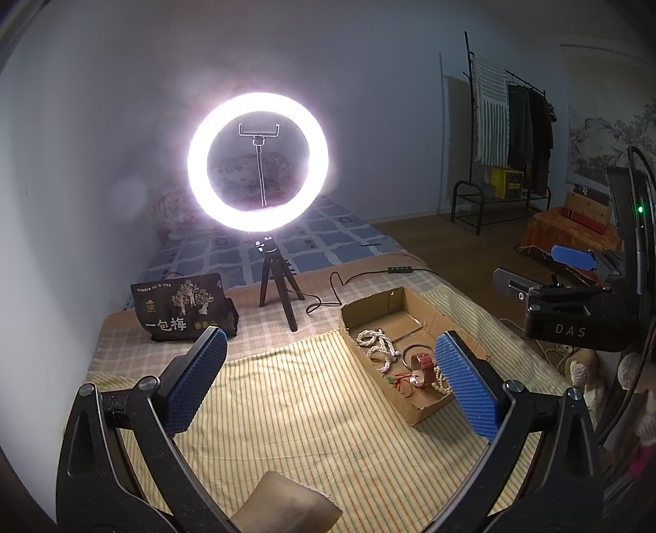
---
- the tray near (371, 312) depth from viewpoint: 20.6 inches
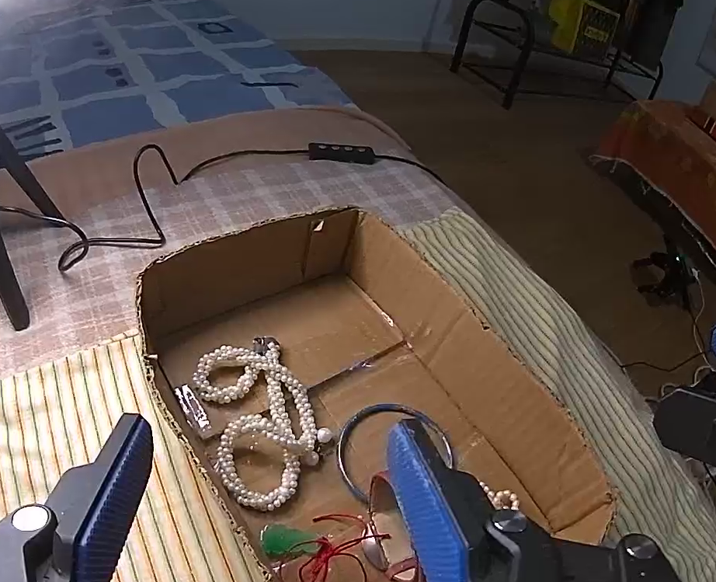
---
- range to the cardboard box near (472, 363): 11.5 inches
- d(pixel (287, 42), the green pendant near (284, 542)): 70.5 inches
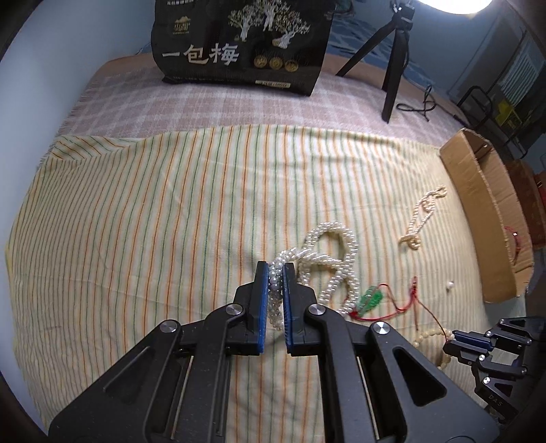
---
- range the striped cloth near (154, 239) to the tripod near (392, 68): 14.6 inches
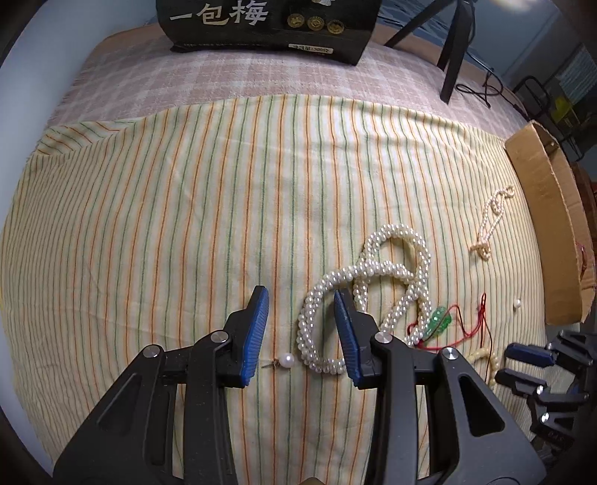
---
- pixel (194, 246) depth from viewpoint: 4.9 inches
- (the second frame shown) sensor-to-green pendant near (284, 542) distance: 8.6 inches
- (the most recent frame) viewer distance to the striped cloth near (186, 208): 5.1 inches
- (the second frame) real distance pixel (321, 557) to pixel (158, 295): 6.9 inches
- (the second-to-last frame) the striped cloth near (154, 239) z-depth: 6.0 inches
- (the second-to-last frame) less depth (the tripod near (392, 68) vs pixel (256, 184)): pixel (256, 184)
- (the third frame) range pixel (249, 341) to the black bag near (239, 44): 11.5 inches
